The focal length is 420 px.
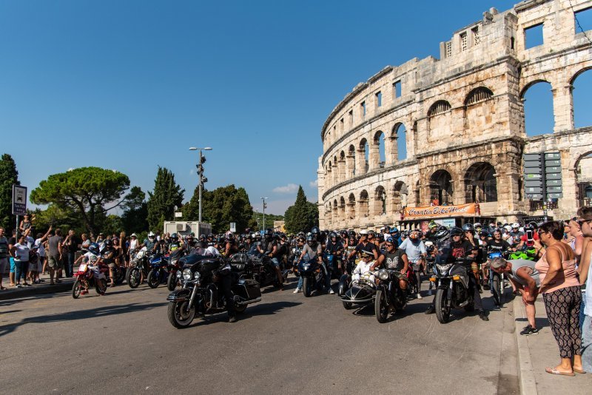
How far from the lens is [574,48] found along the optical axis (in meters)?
24.6

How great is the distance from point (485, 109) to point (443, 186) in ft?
20.3

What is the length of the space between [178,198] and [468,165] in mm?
46929

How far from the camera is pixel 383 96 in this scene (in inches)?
1432

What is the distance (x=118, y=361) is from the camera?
5.45m

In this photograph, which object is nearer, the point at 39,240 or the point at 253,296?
the point at 253,296

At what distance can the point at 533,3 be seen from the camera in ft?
87.6

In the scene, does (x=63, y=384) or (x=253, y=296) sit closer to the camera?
(x=63, y=384)

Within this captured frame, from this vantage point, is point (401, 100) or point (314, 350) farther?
point (401, 100)

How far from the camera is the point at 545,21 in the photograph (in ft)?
85.9

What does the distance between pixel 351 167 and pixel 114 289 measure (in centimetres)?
3245

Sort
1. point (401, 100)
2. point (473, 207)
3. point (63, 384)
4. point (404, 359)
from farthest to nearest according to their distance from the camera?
point (401, 100)
point (473, 207)
point (404, 359)
point (63, 384)

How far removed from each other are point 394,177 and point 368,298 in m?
27.5

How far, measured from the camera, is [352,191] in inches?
1626

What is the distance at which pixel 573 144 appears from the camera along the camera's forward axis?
80.8 ft

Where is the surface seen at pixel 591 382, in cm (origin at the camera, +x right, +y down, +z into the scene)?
(311, 194, 440)

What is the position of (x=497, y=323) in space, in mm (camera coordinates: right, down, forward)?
(3776, 2363, 7844)

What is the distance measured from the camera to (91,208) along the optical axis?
2014 inches

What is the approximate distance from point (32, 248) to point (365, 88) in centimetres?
3220

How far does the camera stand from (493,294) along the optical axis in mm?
9516

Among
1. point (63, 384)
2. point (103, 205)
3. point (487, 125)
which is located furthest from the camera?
point (103, 205)

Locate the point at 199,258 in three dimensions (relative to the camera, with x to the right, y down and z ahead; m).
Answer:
(-1.78, 1.13, 7.72)

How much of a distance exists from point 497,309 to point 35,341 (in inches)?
351
